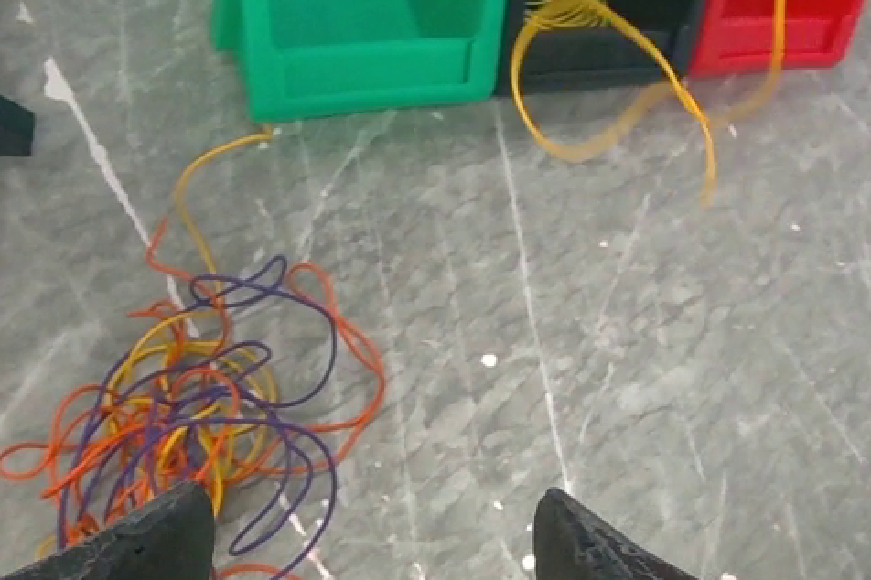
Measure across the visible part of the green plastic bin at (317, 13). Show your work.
True size ≈ 13.2 cm
Edge pixels: (215, 40), (500, 40)
Apparent size = 500 − 215 = 285 px
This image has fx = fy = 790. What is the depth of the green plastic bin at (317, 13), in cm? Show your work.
Depth = focal length × true size ÷ apparent size = 790 × 13.2 ÷ 285 = 36.6 cm
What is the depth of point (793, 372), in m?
0.431
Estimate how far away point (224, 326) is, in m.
0.339
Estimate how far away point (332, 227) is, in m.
0.368
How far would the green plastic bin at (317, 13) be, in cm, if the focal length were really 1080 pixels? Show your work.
Depth = focal length × true size ÷ apparent size = 1080 × 13.2 ÷ 285 = 50.0 cm
